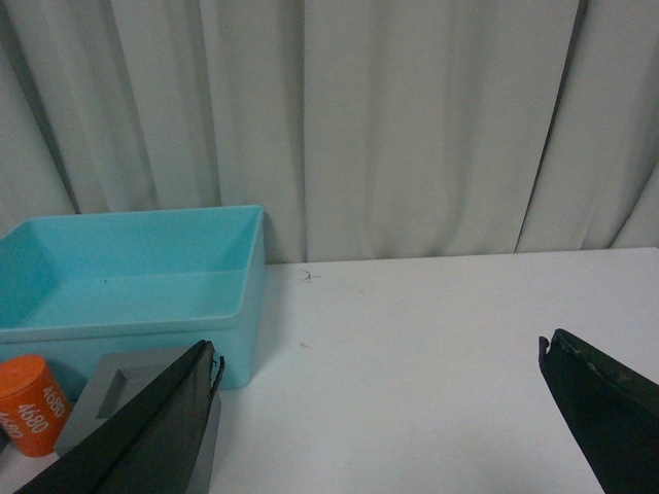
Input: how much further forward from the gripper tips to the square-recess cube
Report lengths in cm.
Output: approx. 16.0 centimetres
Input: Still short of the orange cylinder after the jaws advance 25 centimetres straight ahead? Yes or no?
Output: no
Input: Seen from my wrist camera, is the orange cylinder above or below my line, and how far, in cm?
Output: 20.2 centimetres down
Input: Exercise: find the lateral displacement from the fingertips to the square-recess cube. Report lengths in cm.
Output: 17.9 centimetres to the left
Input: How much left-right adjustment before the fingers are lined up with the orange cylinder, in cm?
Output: 25.2 centimetres to the left
